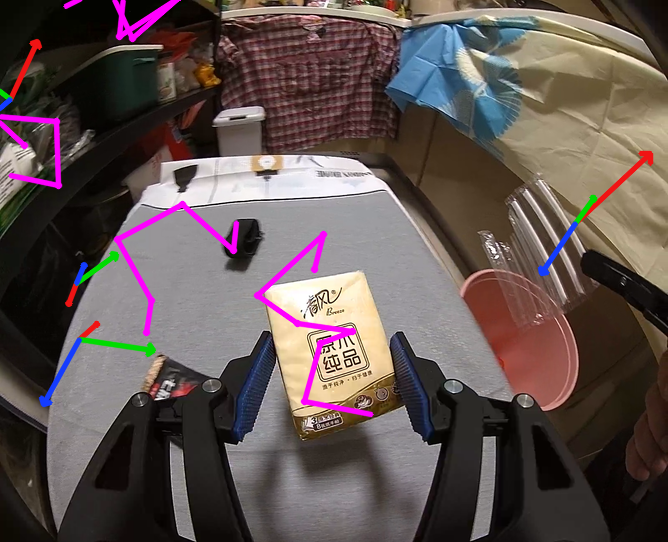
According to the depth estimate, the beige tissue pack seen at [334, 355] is 4.2 inches from the camera.
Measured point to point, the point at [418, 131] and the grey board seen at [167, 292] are 39.8 inches apart.
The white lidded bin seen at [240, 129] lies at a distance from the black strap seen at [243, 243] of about 29.9 inches.
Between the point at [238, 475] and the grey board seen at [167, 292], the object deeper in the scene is the grey board seen at [167, 292].
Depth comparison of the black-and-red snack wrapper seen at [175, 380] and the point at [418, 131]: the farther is the point at [418, 131].
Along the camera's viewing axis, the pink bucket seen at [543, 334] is 13.4 inches out.
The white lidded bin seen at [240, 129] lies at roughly 31.3 inches from the camera.
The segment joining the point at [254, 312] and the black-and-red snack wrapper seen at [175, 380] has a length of 4.0 inches.
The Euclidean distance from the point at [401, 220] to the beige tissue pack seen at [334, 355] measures 11.5 inches.
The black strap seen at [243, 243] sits 10.5 inches from the camera.
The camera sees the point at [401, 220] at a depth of 14.1 inches.
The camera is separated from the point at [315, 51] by 30.6 inches.
